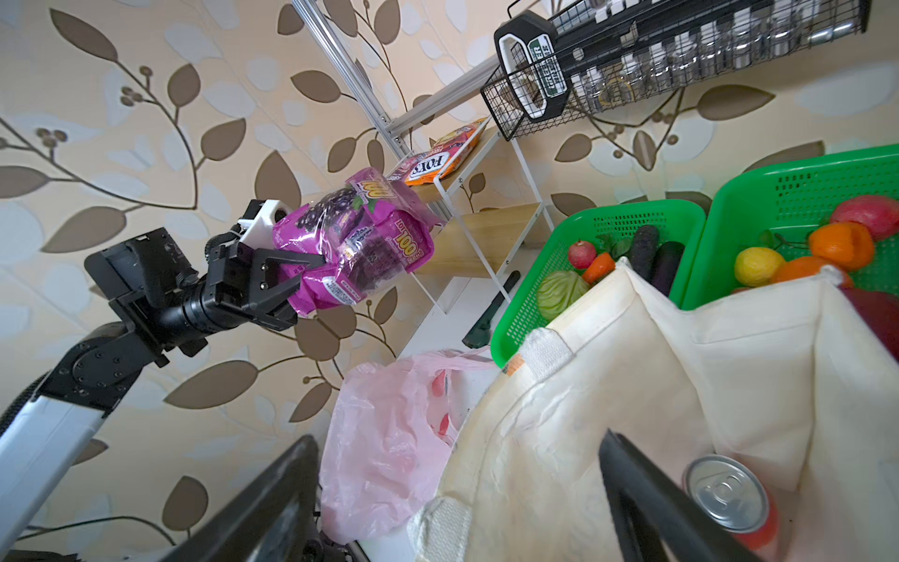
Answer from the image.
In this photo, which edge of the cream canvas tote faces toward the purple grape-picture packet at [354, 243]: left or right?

left

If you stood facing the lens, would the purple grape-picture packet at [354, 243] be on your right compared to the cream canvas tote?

yes

